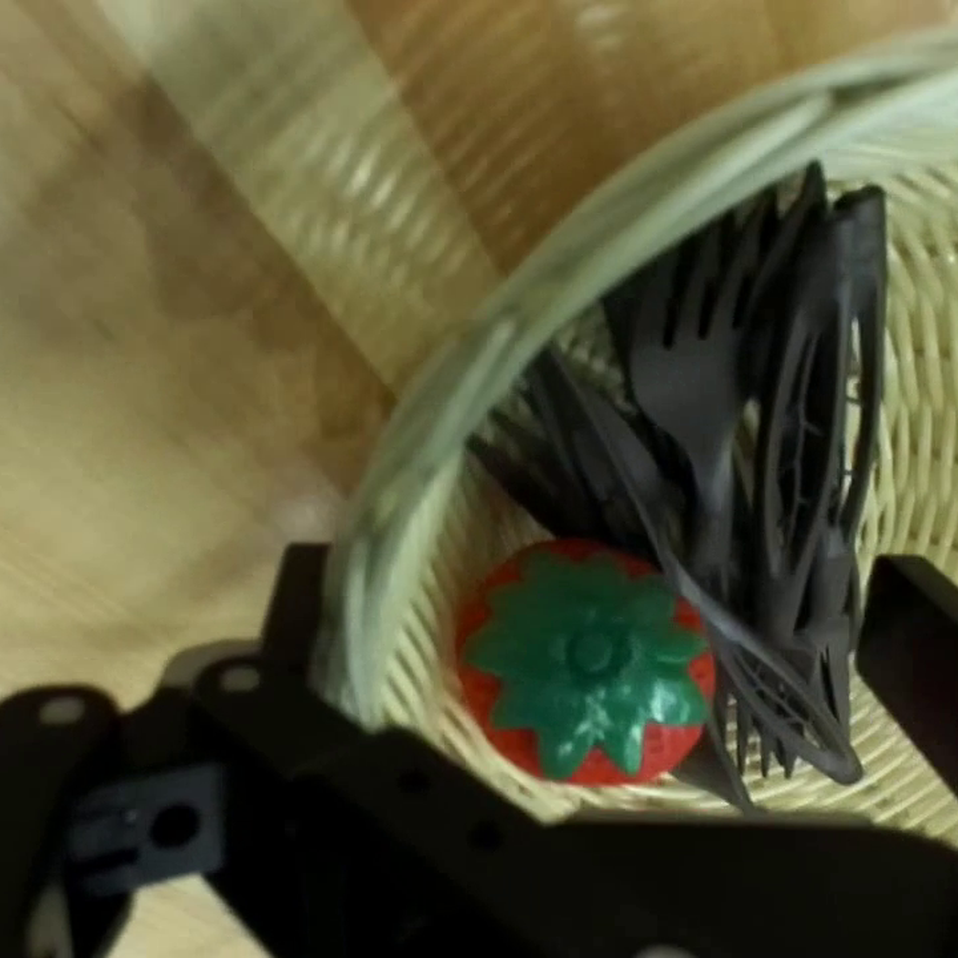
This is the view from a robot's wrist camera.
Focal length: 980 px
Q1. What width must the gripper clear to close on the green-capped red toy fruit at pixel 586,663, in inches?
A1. roughly 1.7 inches

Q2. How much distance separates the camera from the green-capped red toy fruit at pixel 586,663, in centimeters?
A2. About 16.5 centimeters from the camera.

